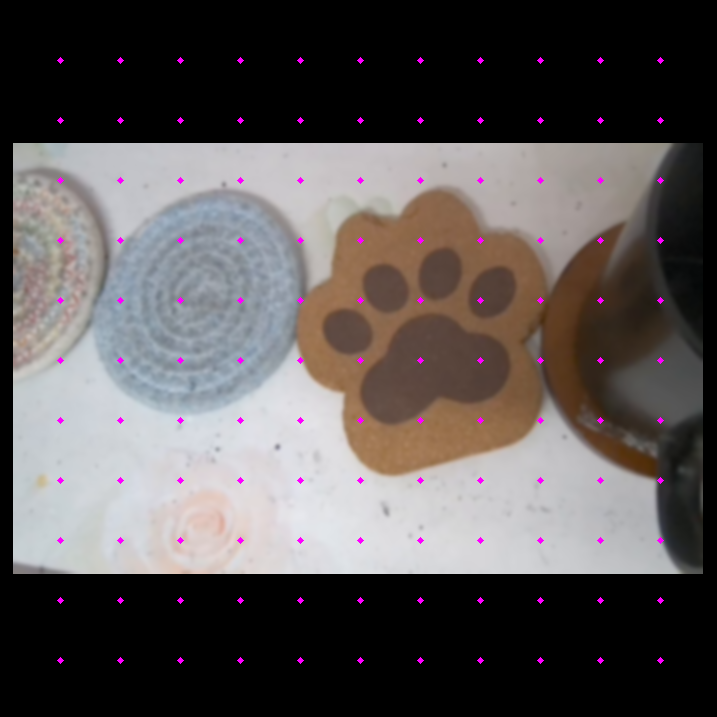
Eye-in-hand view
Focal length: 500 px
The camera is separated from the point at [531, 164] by 24.2 centimetres.
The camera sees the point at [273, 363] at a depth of 24.7 centimetres.
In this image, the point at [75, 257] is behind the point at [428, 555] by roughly 6.9 centimetres.
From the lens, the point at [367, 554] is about 22.1 centimetres away.
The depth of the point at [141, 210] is 29.0 centimetres.
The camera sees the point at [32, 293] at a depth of 28.6 centimetres.
